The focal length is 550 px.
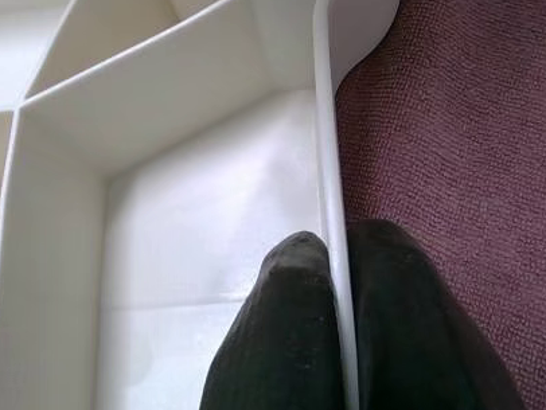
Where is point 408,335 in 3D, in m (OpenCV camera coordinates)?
(0.016, 0.015, 0.062)

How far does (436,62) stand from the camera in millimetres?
141

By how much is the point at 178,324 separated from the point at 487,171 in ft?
0.271

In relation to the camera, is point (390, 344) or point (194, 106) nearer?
point (390, 344)

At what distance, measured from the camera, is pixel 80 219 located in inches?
5.44

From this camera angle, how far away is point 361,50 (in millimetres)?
140

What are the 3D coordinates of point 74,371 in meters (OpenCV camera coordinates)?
(-0.046, 0.039, 0.128)

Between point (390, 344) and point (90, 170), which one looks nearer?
point (390, 344)

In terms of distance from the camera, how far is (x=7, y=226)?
11.9 cm

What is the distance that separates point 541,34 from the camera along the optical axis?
0.139 meters

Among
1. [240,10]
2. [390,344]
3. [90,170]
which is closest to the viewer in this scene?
[390,344]

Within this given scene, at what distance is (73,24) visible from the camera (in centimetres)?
13.4

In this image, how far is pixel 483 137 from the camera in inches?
5.20

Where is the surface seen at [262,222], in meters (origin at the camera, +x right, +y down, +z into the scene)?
(-0.002, 0.004, 0.132)

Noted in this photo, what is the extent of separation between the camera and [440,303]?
2.58 inches

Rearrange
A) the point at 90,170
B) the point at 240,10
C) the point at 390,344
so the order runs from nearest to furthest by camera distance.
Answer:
1. the point at 390,344
2. the point at 240,10
3. the point at 90,170

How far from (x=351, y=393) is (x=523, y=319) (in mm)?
67

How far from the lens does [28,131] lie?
4.96 inches

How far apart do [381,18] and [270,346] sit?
0.329 feet

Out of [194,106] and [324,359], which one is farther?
[194,106]

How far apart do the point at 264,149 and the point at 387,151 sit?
3.1 centimetres

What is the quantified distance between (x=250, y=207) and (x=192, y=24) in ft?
0.146
